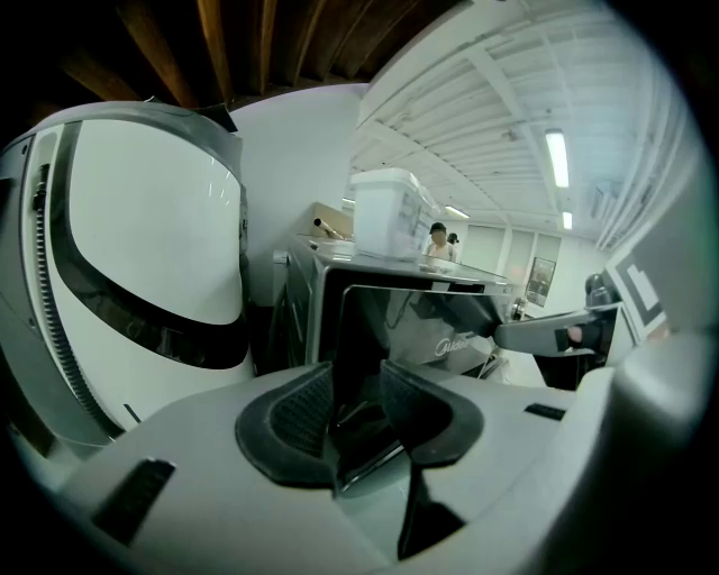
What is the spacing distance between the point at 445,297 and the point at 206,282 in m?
0.323

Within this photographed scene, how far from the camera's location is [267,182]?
115.6cm

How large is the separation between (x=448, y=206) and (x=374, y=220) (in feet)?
18.816

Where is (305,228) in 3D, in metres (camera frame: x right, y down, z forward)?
(-0.475, -0.488, 1.462)

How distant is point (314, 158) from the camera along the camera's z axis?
4.228ft

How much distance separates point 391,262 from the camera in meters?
0.157

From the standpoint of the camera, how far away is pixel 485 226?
4.964 meters

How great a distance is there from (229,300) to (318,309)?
0.264m

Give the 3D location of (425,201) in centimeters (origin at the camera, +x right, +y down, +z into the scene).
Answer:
(9.4, -11.3, 21.4)

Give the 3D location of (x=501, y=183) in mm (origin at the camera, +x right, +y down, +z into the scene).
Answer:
(2852, -1961, 2479)

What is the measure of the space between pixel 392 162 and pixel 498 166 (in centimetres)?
197.9

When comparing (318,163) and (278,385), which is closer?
(278,385)

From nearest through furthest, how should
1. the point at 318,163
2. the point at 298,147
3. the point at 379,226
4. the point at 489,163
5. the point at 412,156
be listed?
the point at 379,226 → the point at 298,147 → the point at 318,163 → the point at 489,163 → the point at 412,156

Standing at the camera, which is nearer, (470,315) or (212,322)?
(470,315)

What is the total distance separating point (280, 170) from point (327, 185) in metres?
0.450

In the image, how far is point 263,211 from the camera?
121.5cm

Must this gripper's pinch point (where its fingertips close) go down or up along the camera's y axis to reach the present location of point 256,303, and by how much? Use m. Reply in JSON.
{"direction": "down", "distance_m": 0.142}

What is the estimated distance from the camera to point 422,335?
0.125m

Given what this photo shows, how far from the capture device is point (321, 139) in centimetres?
125.1

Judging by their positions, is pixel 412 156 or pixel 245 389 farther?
pixel 412 156

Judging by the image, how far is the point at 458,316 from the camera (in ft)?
0.438

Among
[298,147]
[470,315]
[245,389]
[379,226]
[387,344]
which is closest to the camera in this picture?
[245,389]

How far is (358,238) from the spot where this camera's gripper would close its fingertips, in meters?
0.151

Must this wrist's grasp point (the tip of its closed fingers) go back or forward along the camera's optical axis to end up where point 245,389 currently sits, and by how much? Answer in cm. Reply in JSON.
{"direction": "back", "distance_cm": 4.3}

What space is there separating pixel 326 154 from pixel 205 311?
5.439 feet

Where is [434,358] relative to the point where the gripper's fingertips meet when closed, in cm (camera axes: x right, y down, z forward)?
(5.9, 1.4, 2.4)

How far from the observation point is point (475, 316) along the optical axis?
14.1 centimetres
